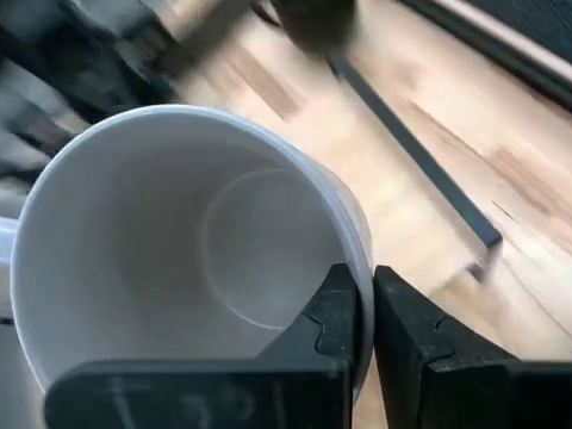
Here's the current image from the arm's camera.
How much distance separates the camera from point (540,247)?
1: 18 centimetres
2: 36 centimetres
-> 2: 36 centimetres
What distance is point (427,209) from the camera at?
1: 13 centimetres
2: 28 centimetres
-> 2: 28 centimetres
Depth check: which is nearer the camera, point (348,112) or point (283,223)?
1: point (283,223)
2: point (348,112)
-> 1: point (283,223)
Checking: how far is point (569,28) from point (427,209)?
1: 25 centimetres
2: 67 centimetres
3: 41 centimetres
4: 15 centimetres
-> 2: 67 centimetres
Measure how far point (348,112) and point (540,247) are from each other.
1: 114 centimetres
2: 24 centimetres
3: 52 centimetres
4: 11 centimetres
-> 2: 24 centimetres
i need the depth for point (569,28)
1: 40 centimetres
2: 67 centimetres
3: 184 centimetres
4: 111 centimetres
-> 2: 67 centimetres
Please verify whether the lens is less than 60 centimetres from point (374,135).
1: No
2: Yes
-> 2: Yes
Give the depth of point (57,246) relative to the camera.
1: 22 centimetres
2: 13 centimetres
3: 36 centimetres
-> 2: 13 centimetres
